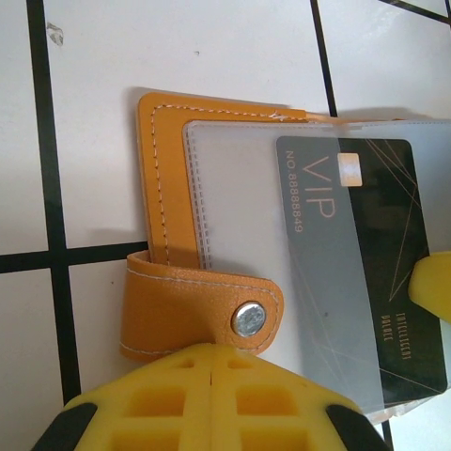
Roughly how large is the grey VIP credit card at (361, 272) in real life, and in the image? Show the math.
Actual size ≈ 7.1 cm
Edges: (341, 138), (376, 363)
Size in the image = sqrt((376 - 341)^2 + (363 - 138)^2) = 228 px
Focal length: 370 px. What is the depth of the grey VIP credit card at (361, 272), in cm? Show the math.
Depth = focal length * actual size / size in the image = 370 * 7.1 / 228 = 11.5 cm
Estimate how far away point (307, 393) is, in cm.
6.8
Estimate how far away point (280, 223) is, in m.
0.106
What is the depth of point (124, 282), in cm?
9.2
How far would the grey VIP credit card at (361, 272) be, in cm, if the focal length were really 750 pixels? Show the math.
Depth = focal length * actual size / size in the image = 750 * 7.1 / 228 = 23.4 cm
